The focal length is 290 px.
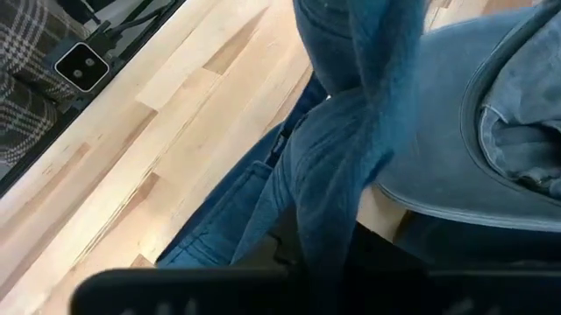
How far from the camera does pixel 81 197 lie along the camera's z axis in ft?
0.922

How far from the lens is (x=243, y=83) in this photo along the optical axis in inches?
12.07

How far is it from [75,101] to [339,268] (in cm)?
38.8

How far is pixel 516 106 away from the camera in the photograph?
0.213 metres

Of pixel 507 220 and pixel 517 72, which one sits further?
pixel 517 72

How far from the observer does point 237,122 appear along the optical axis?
0.286 meters

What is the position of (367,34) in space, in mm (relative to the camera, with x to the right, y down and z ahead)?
(24, -36, 82)

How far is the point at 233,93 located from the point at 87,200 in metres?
0.182

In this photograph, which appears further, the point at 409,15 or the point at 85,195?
the point at 85,195

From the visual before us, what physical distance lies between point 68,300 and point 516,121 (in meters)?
0.394

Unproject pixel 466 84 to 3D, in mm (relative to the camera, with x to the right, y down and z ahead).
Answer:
(144, -58, 224)

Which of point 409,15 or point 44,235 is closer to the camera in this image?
point 409,15

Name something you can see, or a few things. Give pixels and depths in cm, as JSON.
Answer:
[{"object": "hat", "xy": [438, 131], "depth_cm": 22.6}]

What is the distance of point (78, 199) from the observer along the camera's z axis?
0.281 m

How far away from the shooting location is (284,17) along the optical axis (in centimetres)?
33.9

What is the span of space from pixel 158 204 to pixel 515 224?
0.889 ft

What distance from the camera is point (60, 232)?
0.881 feet

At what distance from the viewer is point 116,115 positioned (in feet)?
1.056
